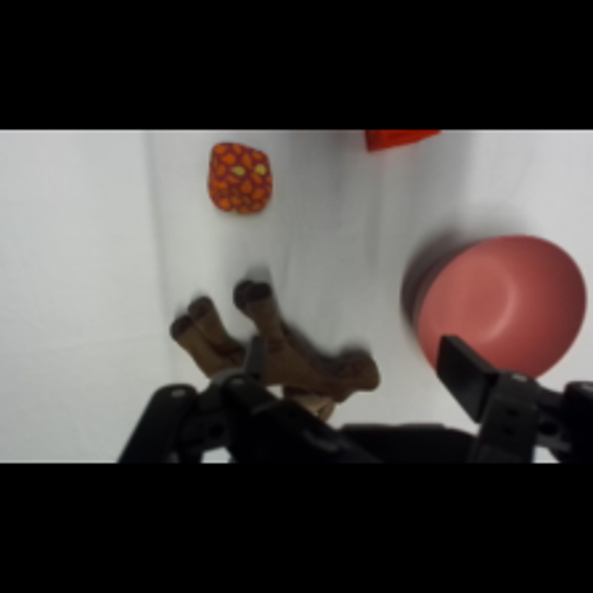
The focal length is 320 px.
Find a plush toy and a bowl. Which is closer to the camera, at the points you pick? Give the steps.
Plush toy: pixel (239, 181), depth ≈ 31.3 cm
Bowl: pixel (520, 303), depth ≈ 37.8 cm
Comparison: 31.3 < 37.8
Closer: plush toy
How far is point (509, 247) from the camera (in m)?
0.336
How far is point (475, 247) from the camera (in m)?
0.316
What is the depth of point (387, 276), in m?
0.381
